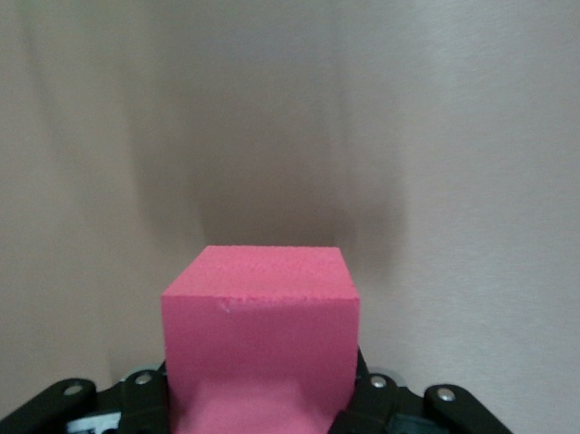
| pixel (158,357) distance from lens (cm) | 22.5 |
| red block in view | Yes. |
